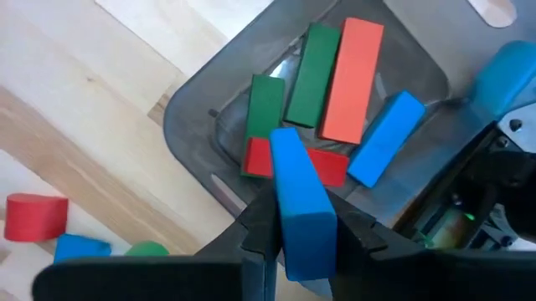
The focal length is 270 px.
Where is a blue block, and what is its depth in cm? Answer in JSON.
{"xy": [307, 213], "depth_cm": 7.6}
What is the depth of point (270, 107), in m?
0.197
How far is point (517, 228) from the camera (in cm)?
16.5
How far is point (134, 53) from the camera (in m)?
0.208
